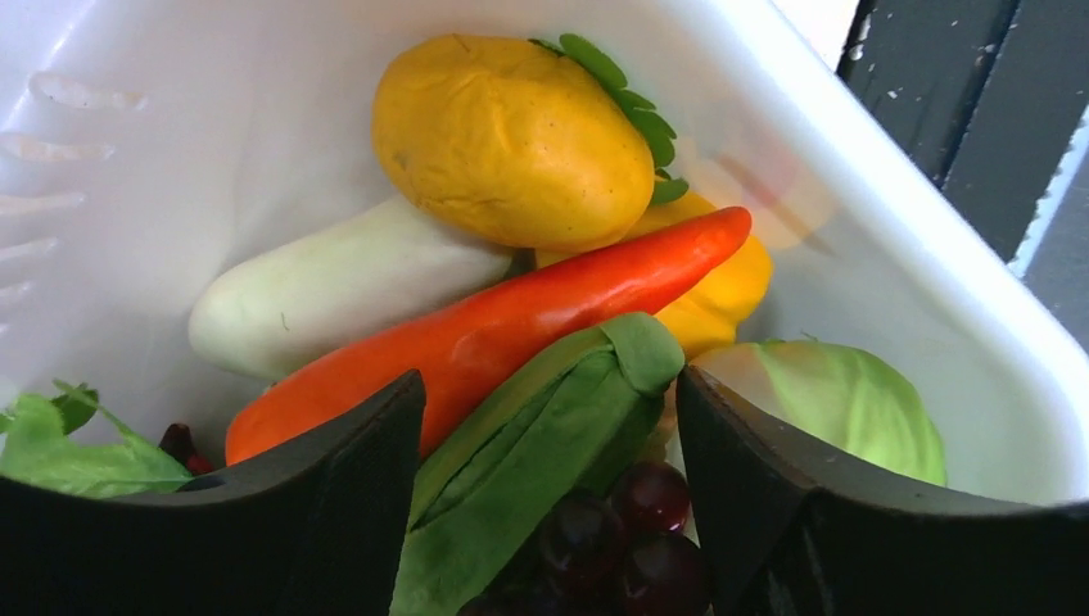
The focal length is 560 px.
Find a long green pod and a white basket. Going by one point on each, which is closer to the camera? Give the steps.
Long green pod: pixel (569, 417), depth ≈ 12.8 cm
White basket: pixel (161, 73), depth ≈ 10.0 cm
Depths: 10.0 < 12.8
Closer to the camera: white basket
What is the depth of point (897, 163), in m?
0.112
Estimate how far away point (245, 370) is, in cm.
19.7
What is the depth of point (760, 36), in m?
0.099
